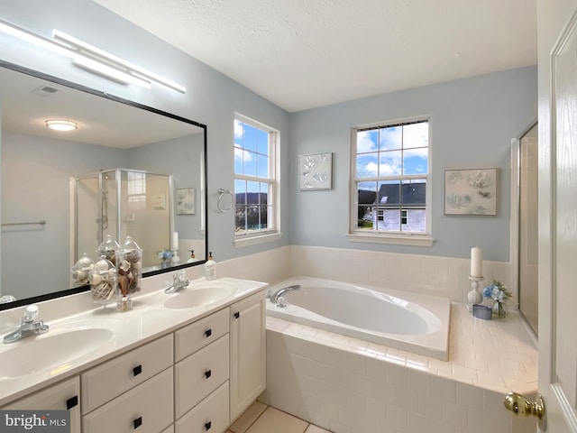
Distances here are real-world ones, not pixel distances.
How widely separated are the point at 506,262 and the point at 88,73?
3349 millimetres

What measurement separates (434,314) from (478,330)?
11.7 inches

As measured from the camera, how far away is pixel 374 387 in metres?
1.57

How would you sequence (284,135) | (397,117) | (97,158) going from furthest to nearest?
(284,135)
(397,117)
(97,158)

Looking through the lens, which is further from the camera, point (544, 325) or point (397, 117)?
point (397, 117)

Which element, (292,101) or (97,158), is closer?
(97,158)

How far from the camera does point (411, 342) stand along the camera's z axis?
5.48 feet

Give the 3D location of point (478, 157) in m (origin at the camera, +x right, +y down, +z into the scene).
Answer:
(1.72, -0.54, 2.40)

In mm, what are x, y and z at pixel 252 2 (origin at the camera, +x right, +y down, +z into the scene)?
(-207, -1243, 1536)

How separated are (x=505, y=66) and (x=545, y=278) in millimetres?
2451

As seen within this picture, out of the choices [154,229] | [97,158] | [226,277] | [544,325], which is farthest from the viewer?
[226,277]

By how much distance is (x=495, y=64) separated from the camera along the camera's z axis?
219cm

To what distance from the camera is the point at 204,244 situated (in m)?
2.15

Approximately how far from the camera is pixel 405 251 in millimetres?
2717

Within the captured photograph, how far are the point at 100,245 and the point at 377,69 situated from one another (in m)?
2.44

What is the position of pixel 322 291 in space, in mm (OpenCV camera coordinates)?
(368, 819, 2881)

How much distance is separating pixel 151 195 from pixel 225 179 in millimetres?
729

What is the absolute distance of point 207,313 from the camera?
143 centimetres

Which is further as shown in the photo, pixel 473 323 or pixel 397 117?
pixel 397 117

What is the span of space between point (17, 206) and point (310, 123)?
271 centimetres

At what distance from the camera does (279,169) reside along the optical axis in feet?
10.4

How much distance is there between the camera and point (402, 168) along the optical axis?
2.79m

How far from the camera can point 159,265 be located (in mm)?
1825
